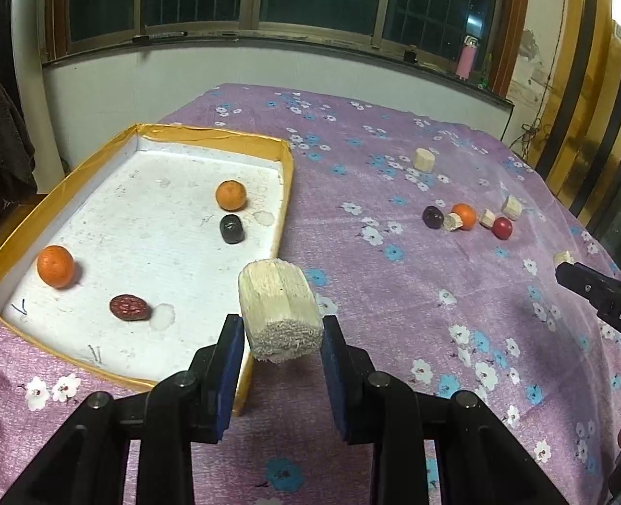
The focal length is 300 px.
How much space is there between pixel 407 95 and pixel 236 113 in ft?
3.373

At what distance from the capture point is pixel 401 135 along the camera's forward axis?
22.00 inches

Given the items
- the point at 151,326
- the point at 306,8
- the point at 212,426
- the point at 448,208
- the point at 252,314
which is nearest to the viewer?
the point at 212,426

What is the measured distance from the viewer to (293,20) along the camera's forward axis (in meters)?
1.105

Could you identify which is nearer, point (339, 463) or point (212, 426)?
point (212, 426)

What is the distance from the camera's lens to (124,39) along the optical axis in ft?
3.396

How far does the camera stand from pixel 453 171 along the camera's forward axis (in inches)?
18.61

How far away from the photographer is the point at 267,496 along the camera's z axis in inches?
4.78

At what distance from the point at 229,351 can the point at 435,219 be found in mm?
299

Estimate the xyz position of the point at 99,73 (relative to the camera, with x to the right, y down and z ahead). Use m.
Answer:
(-1.138, -0.995, 1.093)

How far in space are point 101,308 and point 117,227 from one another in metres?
0.095

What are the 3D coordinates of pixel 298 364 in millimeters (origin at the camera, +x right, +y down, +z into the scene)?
(-7, 75, 189)

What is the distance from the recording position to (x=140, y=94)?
121.3 centimetres

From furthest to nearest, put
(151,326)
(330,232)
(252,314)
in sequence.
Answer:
1. (330,232)
2. (151,326)
3. (252,314)

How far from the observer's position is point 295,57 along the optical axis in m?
1.121

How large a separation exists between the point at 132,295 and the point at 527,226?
517 millimetres

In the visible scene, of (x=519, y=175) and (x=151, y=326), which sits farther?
(x=519, y=175)

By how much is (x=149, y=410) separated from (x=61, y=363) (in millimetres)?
162

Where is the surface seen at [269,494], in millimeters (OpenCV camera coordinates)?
(-19, 135, 123)

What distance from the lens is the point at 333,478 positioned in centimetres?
13.5

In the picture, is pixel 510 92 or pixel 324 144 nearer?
pixel 324 144

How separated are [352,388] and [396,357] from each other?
0.143m

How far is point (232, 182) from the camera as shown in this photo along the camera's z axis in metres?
0.278
